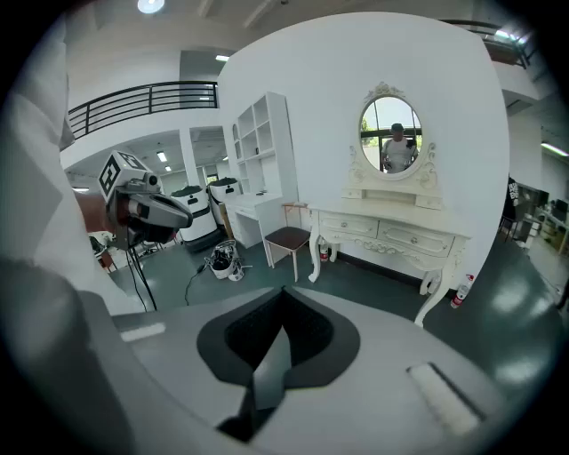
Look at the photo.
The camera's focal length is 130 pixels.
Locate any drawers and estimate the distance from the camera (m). (391, 232), 0.69 m
